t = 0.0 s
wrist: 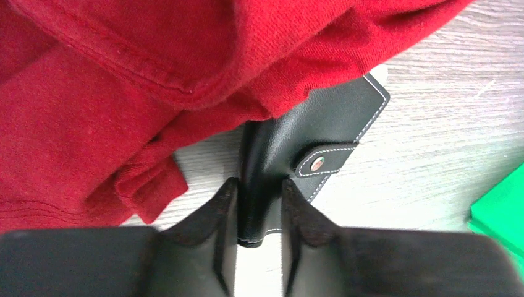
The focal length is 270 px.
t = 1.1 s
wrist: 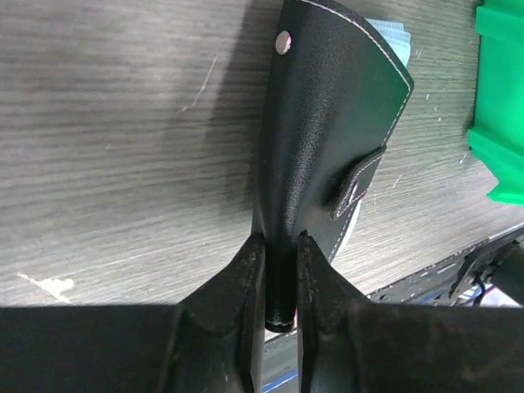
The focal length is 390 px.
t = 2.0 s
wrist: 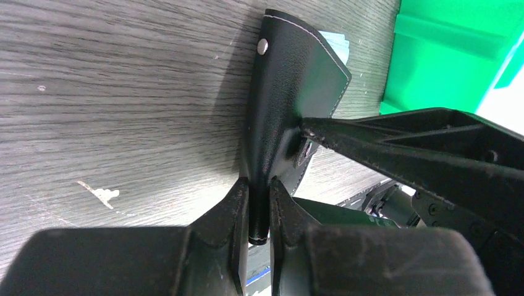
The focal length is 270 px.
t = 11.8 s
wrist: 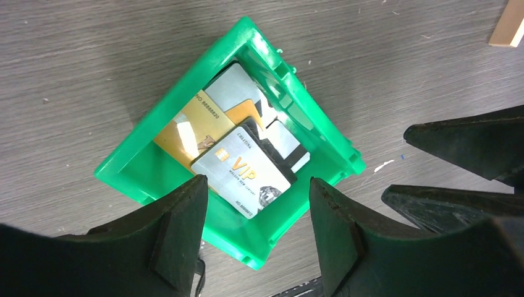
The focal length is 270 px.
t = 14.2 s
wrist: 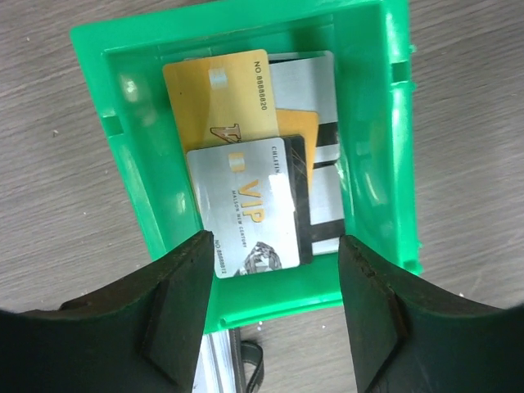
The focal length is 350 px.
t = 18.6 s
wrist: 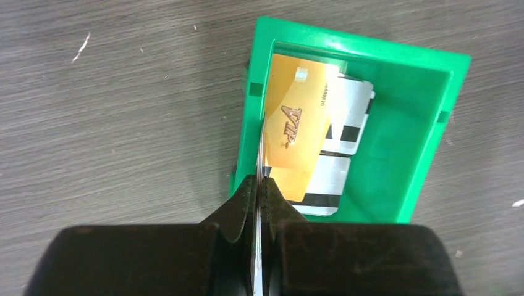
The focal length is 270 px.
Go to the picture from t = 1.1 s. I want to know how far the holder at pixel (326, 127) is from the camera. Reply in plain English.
Its depth is about 12.3 centimeters.
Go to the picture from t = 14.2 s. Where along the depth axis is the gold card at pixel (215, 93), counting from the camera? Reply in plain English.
It's 18.6 centimeters away.
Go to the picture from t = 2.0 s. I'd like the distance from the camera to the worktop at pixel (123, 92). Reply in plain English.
10.1 centimeters from the camera.
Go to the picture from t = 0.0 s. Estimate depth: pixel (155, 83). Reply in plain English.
8.4 centimeters.
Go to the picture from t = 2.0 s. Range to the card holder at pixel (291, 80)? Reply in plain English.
11.9 centimeters from the camera.
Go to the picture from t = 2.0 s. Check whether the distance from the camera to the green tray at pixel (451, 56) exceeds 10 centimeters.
Yes
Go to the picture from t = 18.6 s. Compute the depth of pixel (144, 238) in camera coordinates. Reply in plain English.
Estimated at 3.3 centimeters.
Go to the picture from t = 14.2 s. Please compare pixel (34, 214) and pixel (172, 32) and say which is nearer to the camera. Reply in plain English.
Pixel (172, 32) is in front.
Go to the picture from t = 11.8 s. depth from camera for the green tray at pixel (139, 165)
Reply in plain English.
The green tray at pixel (139, 165) sits about 16.7 centimeters away.
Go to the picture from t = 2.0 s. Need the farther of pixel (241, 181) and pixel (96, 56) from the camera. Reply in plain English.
Looks like pixel (241, 181).
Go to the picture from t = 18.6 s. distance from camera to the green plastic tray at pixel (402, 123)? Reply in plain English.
I'd estimate 18.3 centimeters.
